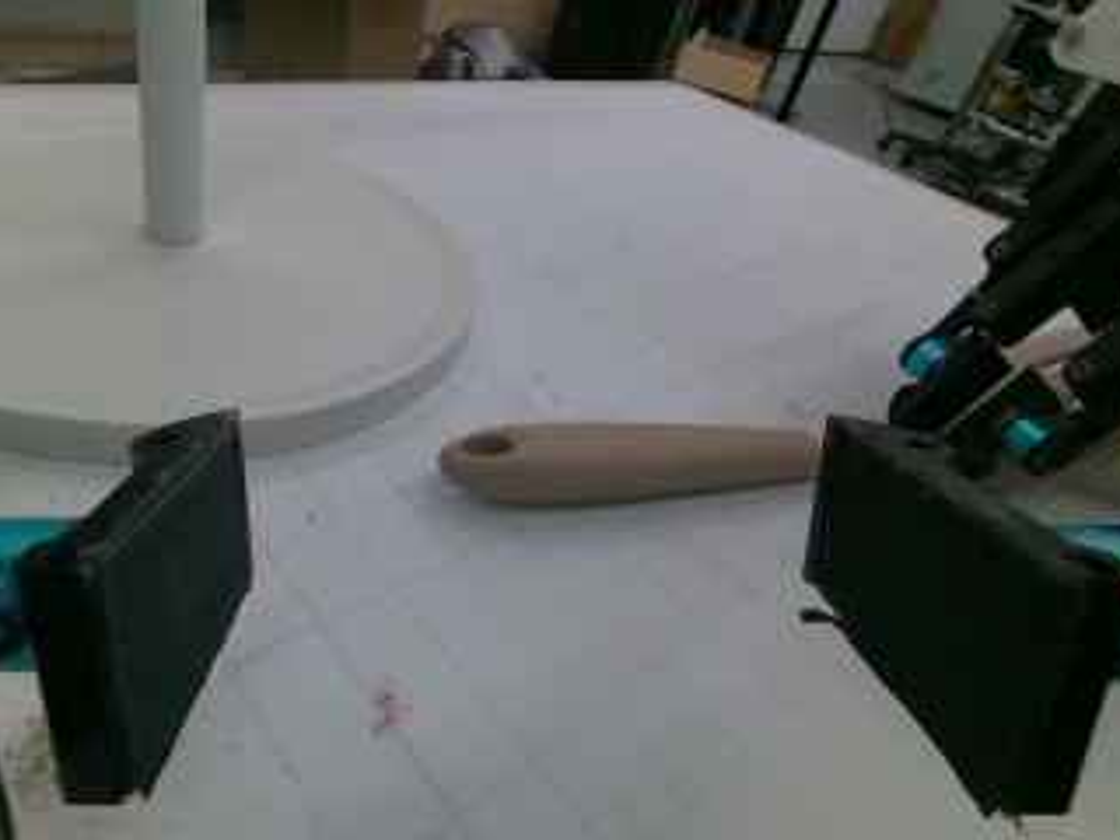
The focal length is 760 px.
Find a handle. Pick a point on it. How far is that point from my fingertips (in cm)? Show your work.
Where the fingertips would meet: at (519, 470), depth ≈ 11.4 cm
Handle: at (642, 460), depth ≈ 20.2 cm
Ahead = object depth − fingertip depth = 20.2 − 11.4 = 8.8 cm
Right of the fingertips ≈ 4.0 cm
Down from the fingertips ≈ 0.3 cm
Straight-line distance = √(ahead² + right² + down²) = √(8.8² + 4.0² + 0.3²) = 9.7 cm
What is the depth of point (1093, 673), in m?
0.061
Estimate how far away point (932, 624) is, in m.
0.076
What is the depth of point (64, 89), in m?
0.385
